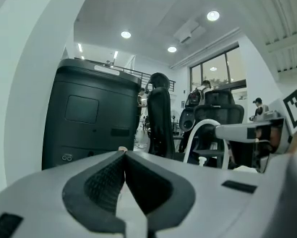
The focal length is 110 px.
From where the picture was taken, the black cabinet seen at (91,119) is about 0.50 m away.
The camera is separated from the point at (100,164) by 0.08 m.
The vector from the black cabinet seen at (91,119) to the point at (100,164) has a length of 0.48 m.
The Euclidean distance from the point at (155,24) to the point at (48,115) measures 5.22 m.
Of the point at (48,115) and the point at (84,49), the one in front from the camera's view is the point at (48,115).
